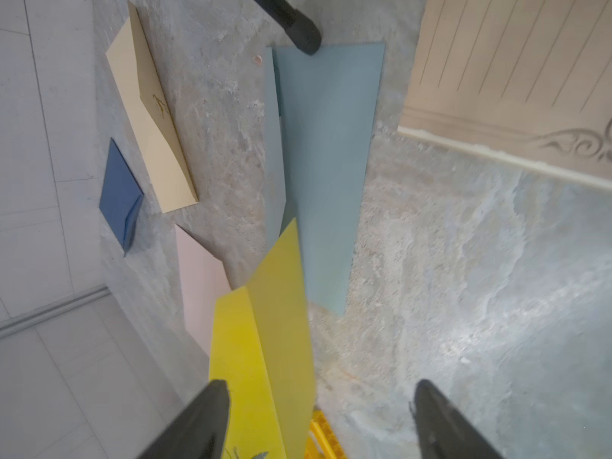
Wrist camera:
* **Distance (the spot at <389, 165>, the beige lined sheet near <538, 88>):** 0.091 meters
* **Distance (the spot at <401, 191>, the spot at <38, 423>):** 0.913 meters
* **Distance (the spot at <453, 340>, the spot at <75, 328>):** 0.943 meters
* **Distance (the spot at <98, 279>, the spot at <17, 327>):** 0.187 meters
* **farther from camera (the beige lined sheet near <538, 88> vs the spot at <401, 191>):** the spot at <401, 191>
